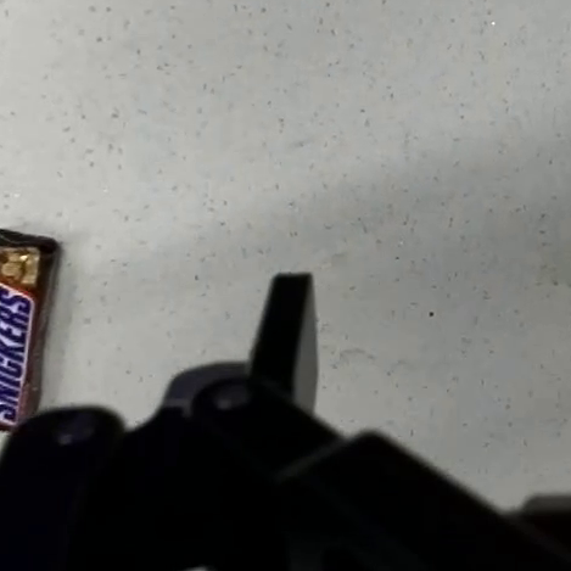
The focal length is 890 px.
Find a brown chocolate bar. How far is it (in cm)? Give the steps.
Location: (14, 336)
Endpoints: (1, 430), (25, 234)
Span in the image = sqrt((25 - 1)^2 + (430 - 234)^2) = 197 px
True span ≈ 11.0 cm
Depth = focal length * true span / span in the image = 890 * 11.0 / 197 = 49.7 cm
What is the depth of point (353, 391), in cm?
53.9
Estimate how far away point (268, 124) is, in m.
0.493
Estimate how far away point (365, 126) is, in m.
0.502
